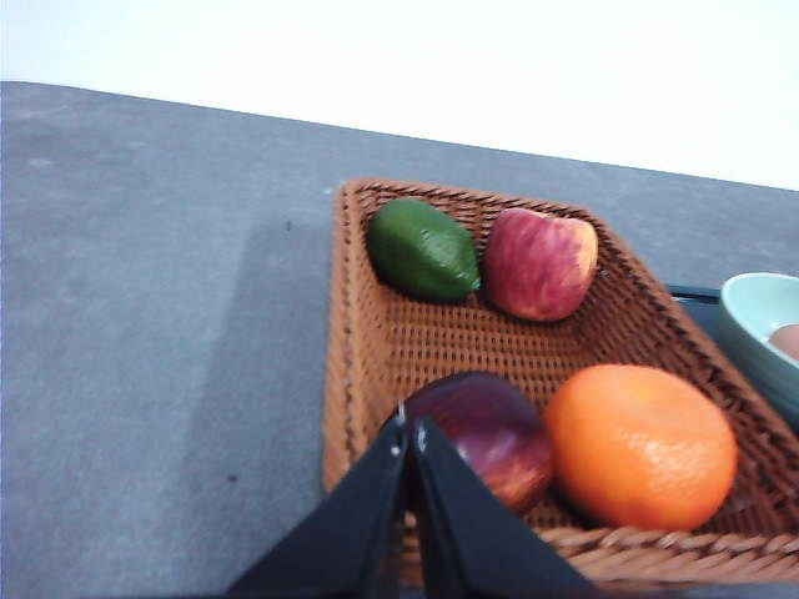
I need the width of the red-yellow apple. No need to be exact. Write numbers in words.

Sixty-nine millimetres

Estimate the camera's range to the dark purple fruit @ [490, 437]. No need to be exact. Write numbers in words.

Two hundred four millimetres

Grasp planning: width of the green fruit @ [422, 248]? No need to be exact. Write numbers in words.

Fifty-eight millimetres

